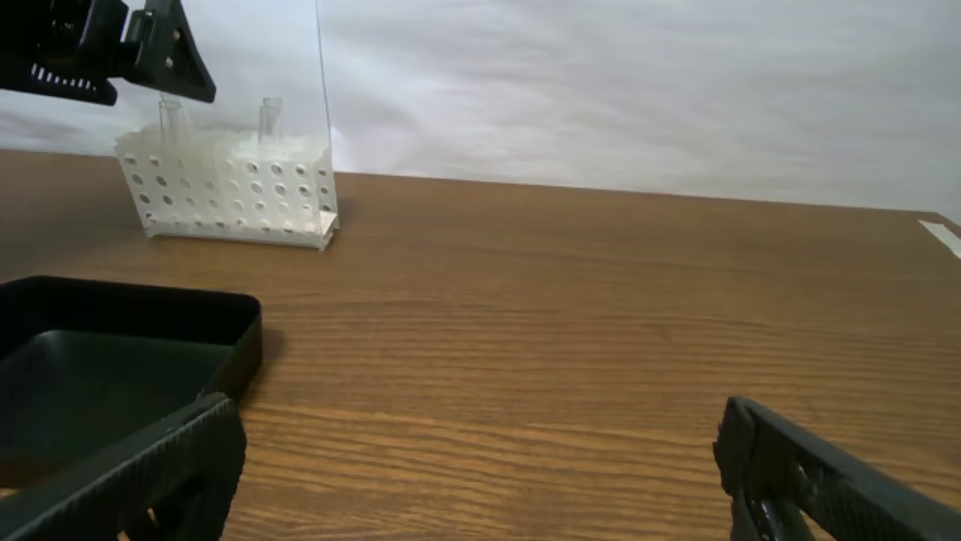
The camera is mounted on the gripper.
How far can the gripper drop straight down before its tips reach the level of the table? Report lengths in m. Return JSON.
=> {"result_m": 0.172}
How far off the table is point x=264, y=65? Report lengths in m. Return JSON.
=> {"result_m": 0.124}
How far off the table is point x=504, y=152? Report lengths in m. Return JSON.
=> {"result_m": 0.039}
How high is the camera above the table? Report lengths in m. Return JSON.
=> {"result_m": 0.253}
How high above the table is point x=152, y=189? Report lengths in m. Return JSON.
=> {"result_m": 0.051}
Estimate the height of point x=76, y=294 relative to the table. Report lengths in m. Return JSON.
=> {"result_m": 0.036}
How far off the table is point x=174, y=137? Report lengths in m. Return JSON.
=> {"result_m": 0.093}
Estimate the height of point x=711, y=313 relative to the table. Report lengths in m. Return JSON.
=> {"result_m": 0.000}
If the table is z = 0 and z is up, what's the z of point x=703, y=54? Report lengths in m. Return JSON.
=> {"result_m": 0.166}
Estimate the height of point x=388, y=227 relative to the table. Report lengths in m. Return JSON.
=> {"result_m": 0.000}
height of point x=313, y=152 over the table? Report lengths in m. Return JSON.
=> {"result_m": 0.090}
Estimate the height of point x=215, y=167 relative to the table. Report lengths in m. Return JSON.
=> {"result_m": 0.077}
